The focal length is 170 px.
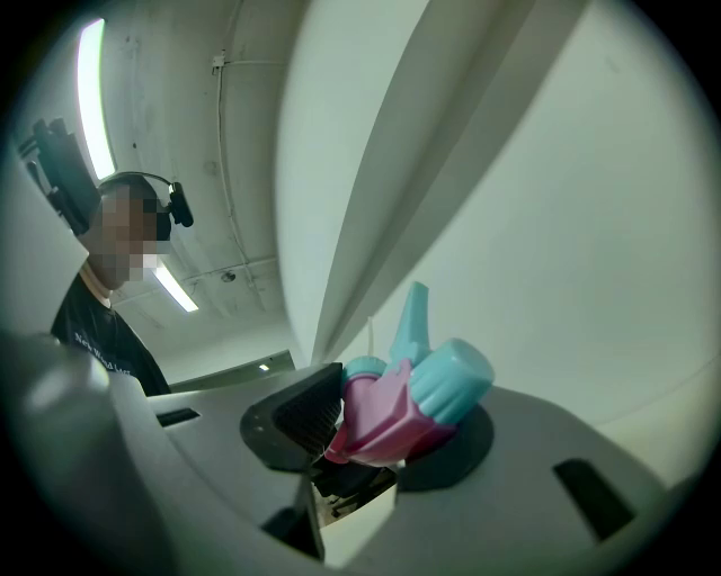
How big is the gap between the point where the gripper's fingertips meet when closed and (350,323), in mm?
897

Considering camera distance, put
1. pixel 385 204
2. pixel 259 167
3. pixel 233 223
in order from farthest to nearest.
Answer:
pixel 233 223 → pixel 259 167 → pixel 385 204

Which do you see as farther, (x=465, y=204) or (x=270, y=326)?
(x=270, y=326)

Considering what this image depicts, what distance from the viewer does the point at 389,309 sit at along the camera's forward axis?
63.7 cm

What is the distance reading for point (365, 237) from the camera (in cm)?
53.1

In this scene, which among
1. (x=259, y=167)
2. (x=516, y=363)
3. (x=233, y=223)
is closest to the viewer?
(x=516, y=363)

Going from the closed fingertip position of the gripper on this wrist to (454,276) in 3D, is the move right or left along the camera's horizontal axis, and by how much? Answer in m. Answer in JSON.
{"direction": "right", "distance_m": 0.221}

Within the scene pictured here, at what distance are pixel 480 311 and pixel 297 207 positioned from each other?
86.3cm

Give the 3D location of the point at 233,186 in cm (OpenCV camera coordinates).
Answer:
(-137.9, -103.9, 136.8)

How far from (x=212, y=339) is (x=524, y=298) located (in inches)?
169.89

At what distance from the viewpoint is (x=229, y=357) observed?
8.658ft

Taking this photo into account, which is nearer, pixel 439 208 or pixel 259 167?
pixel 439 208

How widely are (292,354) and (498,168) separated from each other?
3729mm

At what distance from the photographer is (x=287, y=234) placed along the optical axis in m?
1.145

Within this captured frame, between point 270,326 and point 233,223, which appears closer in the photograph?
point 233,223

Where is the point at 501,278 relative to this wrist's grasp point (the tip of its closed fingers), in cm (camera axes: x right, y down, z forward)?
(27.8, -6.7, 18.0)

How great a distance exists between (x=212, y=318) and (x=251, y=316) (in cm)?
84.7

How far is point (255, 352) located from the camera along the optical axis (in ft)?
9.453

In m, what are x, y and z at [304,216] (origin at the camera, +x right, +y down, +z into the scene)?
(-0.270, -0.306, 0.702)

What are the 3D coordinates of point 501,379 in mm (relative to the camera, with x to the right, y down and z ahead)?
(320, 223, 306)

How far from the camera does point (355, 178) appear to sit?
1.083 ft

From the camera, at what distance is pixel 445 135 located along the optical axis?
293 millimetres

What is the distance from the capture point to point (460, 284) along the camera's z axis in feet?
1.219

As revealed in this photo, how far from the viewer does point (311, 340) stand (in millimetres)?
1318

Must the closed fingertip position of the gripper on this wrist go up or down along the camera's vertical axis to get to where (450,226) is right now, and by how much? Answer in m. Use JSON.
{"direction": "up", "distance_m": 0.190}

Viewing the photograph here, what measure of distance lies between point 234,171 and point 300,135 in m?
1.321

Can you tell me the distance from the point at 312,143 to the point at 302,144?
152 millimetres
